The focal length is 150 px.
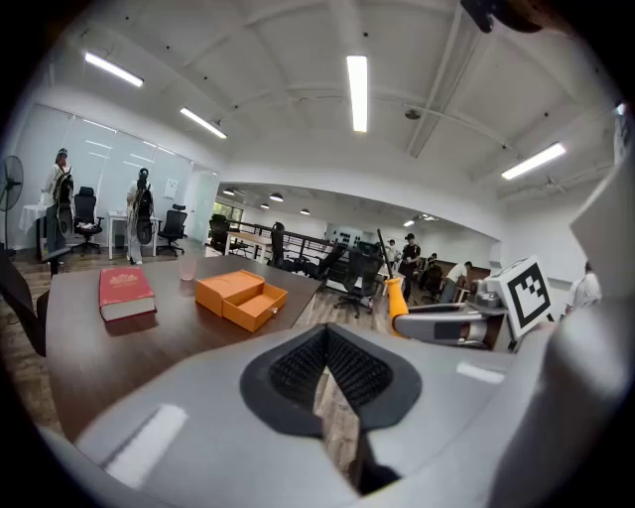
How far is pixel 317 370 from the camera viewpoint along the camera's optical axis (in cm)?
8.6

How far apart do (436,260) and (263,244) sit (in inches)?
203.54

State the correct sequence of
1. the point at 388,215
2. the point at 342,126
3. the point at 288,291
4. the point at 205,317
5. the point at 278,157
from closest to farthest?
1. the point at 205,317
2. the point at 288,291
3. the point at 342,126
4. the point at 278,157
5. the point at 388,215

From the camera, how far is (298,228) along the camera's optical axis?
4.856 m

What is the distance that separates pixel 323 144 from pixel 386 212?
2.629 metres

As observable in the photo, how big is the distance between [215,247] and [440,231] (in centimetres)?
653.0

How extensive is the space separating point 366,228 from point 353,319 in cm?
301.7

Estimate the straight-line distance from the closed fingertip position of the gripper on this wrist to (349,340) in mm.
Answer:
35

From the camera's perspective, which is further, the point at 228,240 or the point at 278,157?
the point at 278,157

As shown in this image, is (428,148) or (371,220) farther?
(371,220)

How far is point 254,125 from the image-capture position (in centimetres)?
297.5

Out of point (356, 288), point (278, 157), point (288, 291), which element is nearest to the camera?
point (288, 291)

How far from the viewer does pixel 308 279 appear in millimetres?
1056

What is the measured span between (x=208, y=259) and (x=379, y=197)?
3058 mm

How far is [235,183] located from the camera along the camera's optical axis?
375.4 centimetres

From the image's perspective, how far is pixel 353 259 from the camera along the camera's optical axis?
2.279m

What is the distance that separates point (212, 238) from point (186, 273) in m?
3.080

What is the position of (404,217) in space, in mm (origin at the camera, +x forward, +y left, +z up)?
(4205, -2574, 1063)

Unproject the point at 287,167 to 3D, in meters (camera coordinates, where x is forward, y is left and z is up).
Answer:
(3.284, 0.802, 2.054)

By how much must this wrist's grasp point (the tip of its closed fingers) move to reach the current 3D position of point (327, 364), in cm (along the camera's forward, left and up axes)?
(-1.5, 0.3, -3.0)

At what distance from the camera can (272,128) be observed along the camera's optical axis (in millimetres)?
3073

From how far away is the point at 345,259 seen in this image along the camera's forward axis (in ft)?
9.585

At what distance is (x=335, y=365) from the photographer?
8.7 cm

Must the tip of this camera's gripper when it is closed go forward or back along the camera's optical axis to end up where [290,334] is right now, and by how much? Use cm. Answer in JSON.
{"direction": "back", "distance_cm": 2.8}

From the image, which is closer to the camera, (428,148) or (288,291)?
(288,291)

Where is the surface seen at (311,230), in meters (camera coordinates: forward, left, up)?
(4.777, 0.306, 0.697)

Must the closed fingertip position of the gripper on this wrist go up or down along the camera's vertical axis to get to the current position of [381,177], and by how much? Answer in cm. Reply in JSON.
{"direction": "up", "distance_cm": 163.6}
